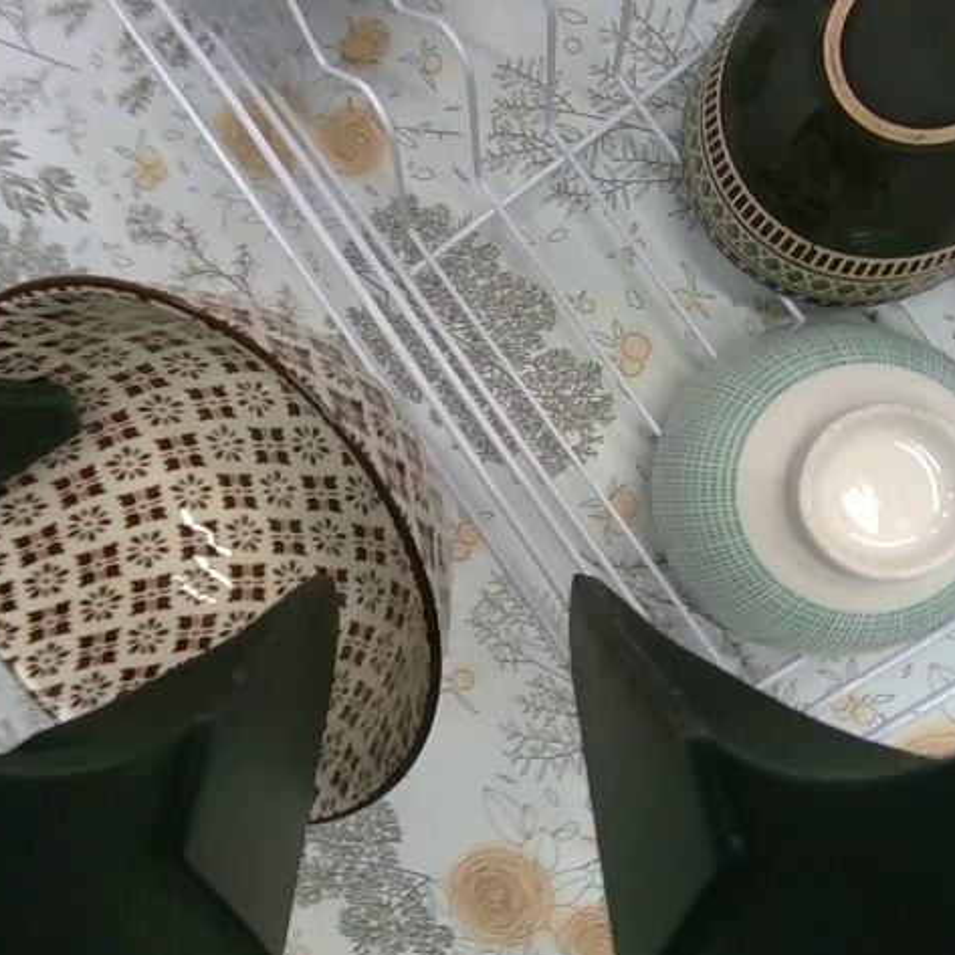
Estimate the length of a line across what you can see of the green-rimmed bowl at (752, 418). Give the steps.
True size: about 9.9 cm
Edge pixels: (835, 324), (835, 653)
Size in pixels = 653 - 324 = 329 px
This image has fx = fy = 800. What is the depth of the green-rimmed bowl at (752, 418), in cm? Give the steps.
Depth = focal length * true size / size in pixels = 800 * 9.9 / 329 = 24.1 cm
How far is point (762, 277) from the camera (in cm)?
26.2
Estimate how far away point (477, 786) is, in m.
0.316
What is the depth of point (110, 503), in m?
0.187
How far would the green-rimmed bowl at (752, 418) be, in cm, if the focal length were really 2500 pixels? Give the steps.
Depth = focal length * true size / size in pixels = 2500 * 9.9 / 329 = 75.2 cm
